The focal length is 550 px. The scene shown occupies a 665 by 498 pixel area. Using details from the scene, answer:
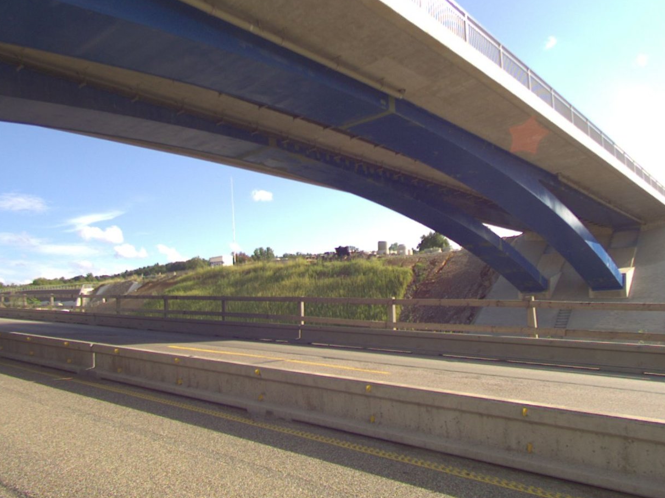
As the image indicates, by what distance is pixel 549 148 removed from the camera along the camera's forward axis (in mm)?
23822

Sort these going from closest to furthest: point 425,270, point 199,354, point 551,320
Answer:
point 199,354
point 551,320
point 425,270

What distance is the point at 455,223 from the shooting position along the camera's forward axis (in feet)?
102

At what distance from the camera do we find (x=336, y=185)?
83.0 ft

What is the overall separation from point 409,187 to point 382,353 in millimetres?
15635

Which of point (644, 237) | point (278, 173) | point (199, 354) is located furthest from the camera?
point (644, 237)

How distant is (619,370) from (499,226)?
3828cm

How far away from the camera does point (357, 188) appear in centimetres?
2578

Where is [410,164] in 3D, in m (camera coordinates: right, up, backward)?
(3.51, 3.68, -24.99)

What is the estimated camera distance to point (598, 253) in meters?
34.1

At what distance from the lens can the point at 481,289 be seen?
46.8 meters

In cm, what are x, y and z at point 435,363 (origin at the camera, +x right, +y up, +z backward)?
(202, -220, -1083)

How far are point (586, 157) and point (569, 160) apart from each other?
74 centimetres

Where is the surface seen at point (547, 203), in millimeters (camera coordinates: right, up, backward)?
(10505, 2180, -27391)

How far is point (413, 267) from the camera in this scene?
55.9 m

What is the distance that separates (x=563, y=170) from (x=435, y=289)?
928 inches

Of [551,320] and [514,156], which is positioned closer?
[514,156]

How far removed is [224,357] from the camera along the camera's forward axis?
1056 centimetres

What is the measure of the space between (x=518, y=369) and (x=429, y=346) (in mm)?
2849

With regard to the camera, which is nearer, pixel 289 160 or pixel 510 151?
pixel 289 160

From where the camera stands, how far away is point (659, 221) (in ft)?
147

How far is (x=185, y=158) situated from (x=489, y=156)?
40.4ft

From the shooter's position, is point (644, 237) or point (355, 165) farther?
point (644, 237)
